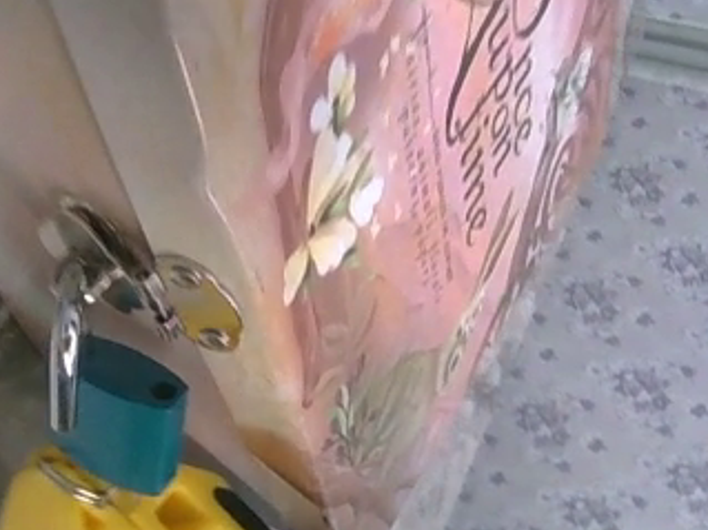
Work out how far the spot at pixel [471, 38] is from the spot at pixel [9, 196].
1: 9 centimetres 2: 4 centimetres
1: 9 centimetres
which one closer to camera, the spot at pixel [662, 116] or the spot at pixel [176, 185]?
1: the spot at pixel [662, 116] 2: the spot at pixel [176, 185]
2: the spot at pixel [176, 185]
nearer the camera? the spot at pixel [509, 453] or the spot at pixel [562, 107]
1: the spot at pixel [509, 453] 2: the spot at pixel [562, 107]
2: the spot at pixel [562, 107]
What distance is the spot at pixel [9, 196] from the camera at?
1: 14 centimetres 2: 58 centimetres 3: 7 centimetres 4: 29 centimetres
1: 14 centimetres
Distance of the spot at pixel [471, 38] from the lens?
1: 17 centimetres 2: 10 centimetres
1: 17 centimetres
How far back from the lens is the spot at pixel [69, 437]?
1: 4 centimetres 2: 7 centimetres 3: 16 centimetres 4: 33 centimetres
3: 16 centimetres
How much distance lies between the spot at pixel [662, 116] and the spot at pixel [176, 185], point to point?
1: 77 centimetres 2: 160 centimetres
1: 77 centimetres
